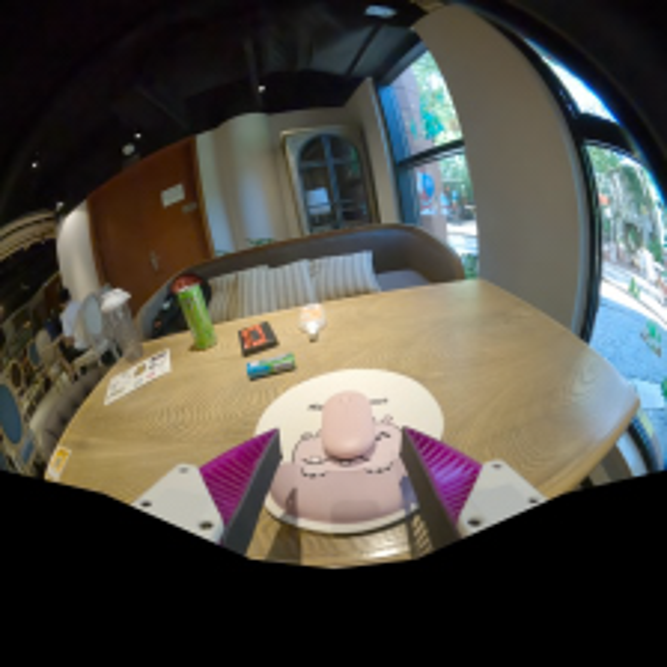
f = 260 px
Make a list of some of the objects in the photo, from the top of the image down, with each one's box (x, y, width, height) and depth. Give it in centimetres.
- arched glass cabinet: [283, 128, 95, 107]; 226.5 cm
- brown wooden door: [89, 140, 122, 173]; 252.3 cm
- white printed paper: [161, 185, 24, 23]; 242.7 cm
- grey sofa: [134, 223, 331, 116]; 149.1 cm
- striped cushion: [313, 250, 68, 51]; 131.9 cm
- striped cushion: [271, 259, 45, 51]; 134.0 cm
- striped cushion: [235, 265, 42, 54]; 133.3 cm
- striped cushion: [208, 274, 30, 51]; 148.5 cm
- green cylindrical can: [179, 286, 38, 62]; 52.1 cm
- black red box: [238, 322, 39, 35]; 53.7 cm
- white printed paper: [104, 348, 66, 57]; 53.9 cm
- blue green small package: [247, 354, 48, 27]; 42.0 cm
- round mouse pad: [256, 369, 188, 164]; 20.8 cm
- pink computer mouse: [322, 390, 53, 69]; 28.4 cm

